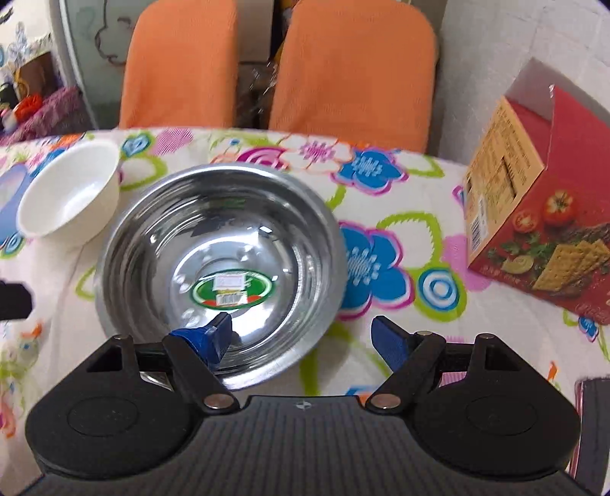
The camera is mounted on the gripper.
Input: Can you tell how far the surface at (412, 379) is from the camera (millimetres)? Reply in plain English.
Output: The surface at (412, 379) is at a depth of 65 millimetres.
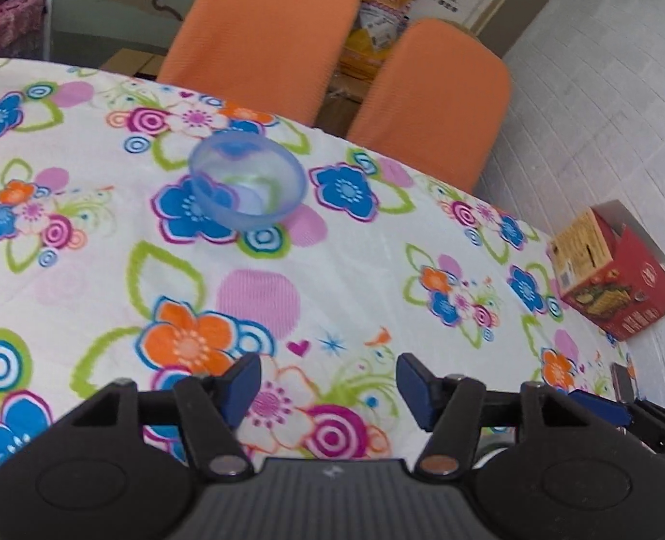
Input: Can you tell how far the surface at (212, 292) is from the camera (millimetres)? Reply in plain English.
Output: The surface at (212, 292) is at a depth of 260 millimetres.
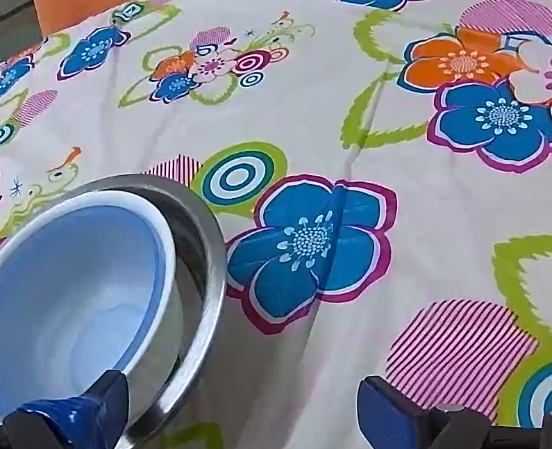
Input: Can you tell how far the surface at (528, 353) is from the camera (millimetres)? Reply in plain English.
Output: The surface at (528, 353) is at a depth of 168 millimetres.
